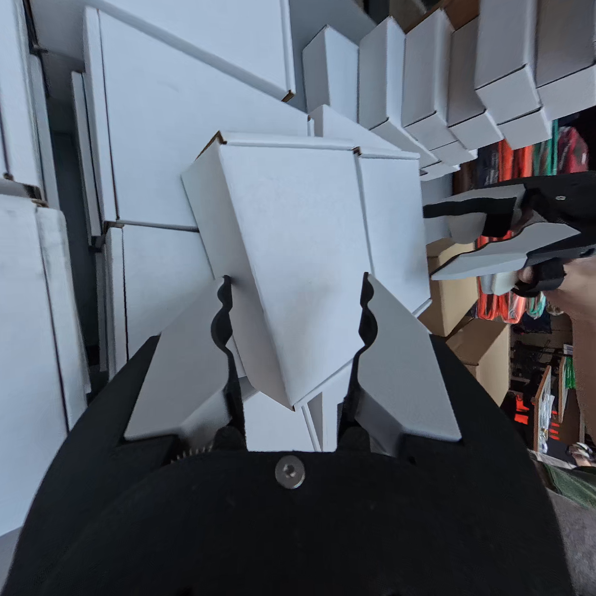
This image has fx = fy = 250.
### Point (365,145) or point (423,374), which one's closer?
point (423,374)

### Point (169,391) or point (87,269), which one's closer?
point (169,391)

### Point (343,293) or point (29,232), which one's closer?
point (29,232)

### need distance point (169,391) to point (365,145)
303 mm

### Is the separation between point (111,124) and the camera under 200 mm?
yes

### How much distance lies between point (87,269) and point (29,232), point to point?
196 mm

